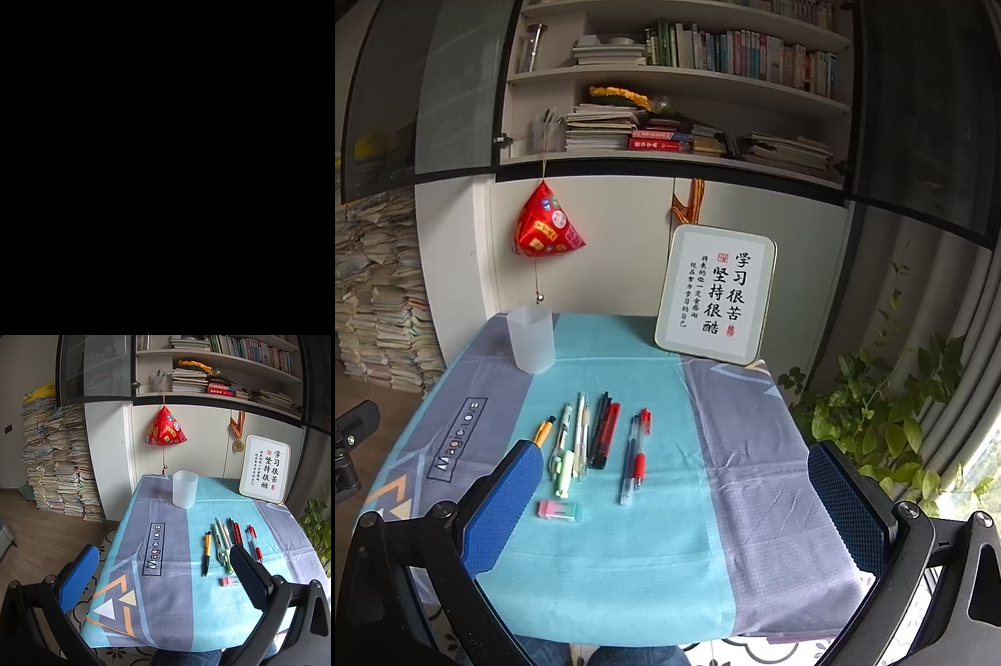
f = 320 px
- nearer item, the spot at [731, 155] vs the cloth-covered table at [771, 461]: The cloth-covered table at [771, 461]
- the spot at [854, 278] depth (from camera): 34.8 inches
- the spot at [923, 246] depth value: 22.2 inches
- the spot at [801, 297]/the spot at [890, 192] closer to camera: The spot at [890, 192]
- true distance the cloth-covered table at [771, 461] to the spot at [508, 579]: 13.3 inches
